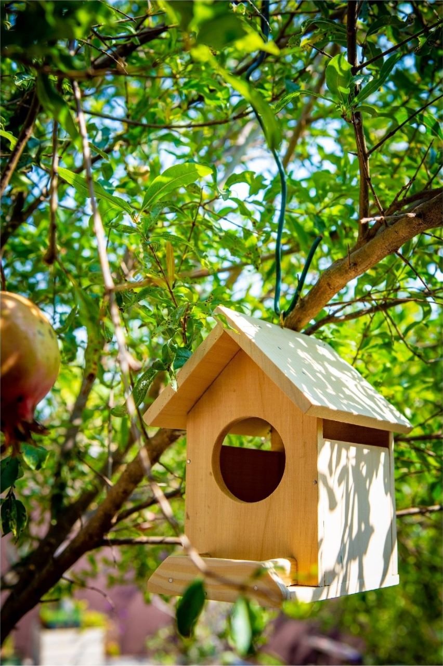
Q: Could you tell me the width of the wooden birdhouse in inches?
A: 6.5
Q: Depth of the wooden birdhouse from the viewer in inches?
A: 25.5
Q: Not the pixel distance, the real one: how far is the birdhouse roof located at (284,369) from the wooden birdhouse located at (286,483) in inches?
A: 3.1
Q: How far away from the viewer does the birdhouse roof located at (284,369) sit in inches?
A: 25.0
